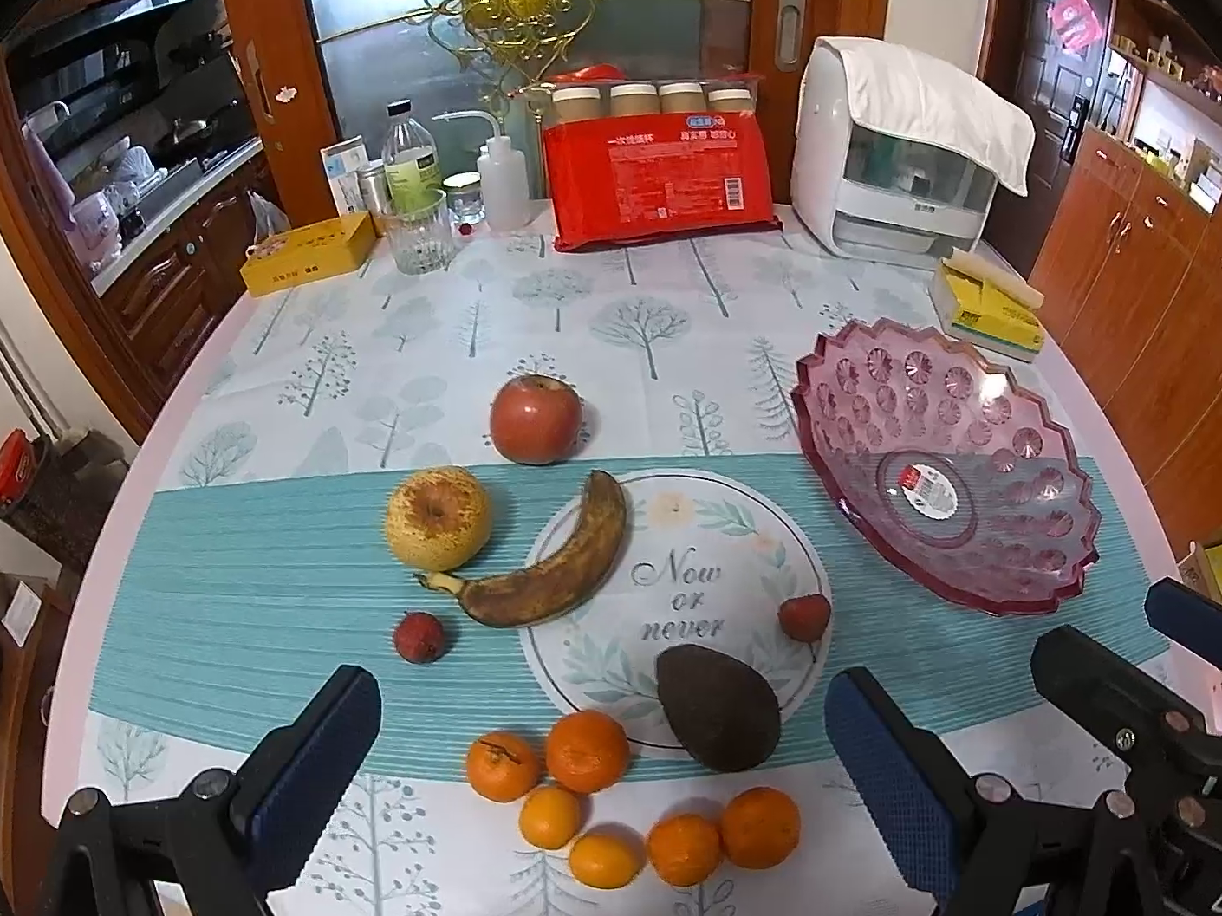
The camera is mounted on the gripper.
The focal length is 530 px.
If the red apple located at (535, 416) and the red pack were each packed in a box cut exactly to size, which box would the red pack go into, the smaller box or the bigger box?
the bigger box
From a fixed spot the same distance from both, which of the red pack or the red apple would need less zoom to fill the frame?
the red pack
